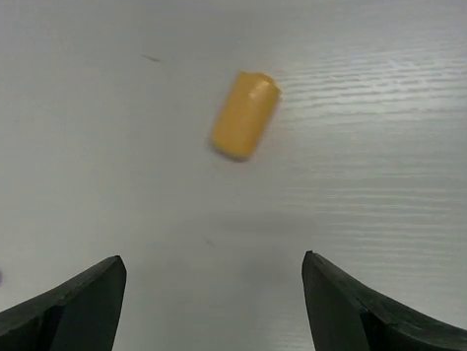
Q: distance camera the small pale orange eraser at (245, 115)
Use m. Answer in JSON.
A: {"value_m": 0.202}
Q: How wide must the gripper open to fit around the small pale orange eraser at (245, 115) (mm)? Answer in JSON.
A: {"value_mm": 25}
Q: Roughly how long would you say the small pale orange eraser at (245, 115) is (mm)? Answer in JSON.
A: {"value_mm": 46}
